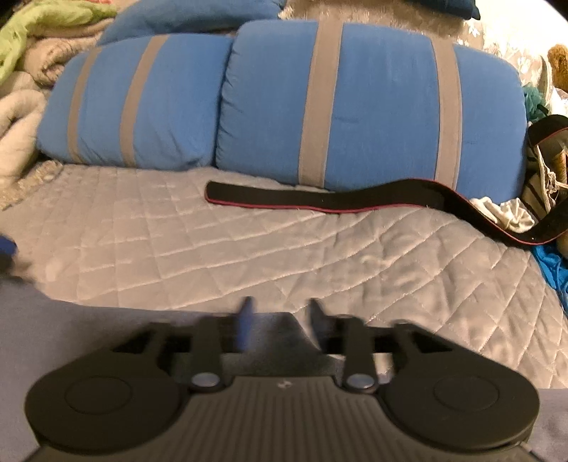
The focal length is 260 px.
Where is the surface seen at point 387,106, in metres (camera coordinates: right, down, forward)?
(0.165, -0.207, 0.346)

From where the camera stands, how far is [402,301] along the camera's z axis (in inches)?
8.24

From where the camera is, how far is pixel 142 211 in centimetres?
32.4

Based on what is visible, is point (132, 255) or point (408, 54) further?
point (408, 54)

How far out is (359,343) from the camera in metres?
0.074

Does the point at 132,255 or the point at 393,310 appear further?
the point at 132,255

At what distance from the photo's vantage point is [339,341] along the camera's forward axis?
9.2 cm

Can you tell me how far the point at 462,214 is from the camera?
32.5 centimetres

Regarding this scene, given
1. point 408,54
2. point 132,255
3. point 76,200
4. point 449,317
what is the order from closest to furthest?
point 449,317 < point 132,255 < point 408,54 < point 76,200

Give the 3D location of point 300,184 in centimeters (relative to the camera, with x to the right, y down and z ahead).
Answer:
(3.2, -9.2, 43.0)

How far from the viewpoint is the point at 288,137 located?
402mm

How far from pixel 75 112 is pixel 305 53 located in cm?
56.2

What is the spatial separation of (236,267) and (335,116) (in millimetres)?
279

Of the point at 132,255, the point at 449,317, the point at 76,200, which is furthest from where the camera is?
the point at 76,200

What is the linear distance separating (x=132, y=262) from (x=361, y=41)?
0.473m

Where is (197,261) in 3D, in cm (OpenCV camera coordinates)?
(-8.5, 2.2, 25.9)

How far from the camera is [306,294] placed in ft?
0.738

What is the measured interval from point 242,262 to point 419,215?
0.769 ft

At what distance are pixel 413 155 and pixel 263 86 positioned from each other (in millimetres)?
271

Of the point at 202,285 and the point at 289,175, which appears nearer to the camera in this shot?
the point at 202,285

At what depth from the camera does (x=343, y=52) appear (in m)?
0.347

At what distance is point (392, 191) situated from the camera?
346 millimetres

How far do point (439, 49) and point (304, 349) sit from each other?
0.504 m
